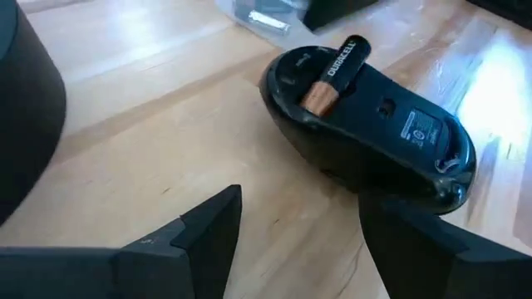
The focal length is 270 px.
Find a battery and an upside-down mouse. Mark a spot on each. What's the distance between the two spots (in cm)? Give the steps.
Battery: pixel (335, 72), depth ≈ 12.6 cm
Upside-down mouse: pixel (374, 124), depth ≈ 11.9 cm
Difference across the image ≈ 3.0 cm
Depth difference = 12.6 − 11.9 = 0.7 cm
Distance = √(difference across the image² + depth difference²) = √(3.0² + 0.7²) = 3.1 cm
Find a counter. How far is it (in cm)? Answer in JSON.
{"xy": [150, 141], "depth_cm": 13.5}
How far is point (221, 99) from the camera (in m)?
0.16
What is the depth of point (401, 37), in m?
0.26
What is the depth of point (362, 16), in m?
0.26
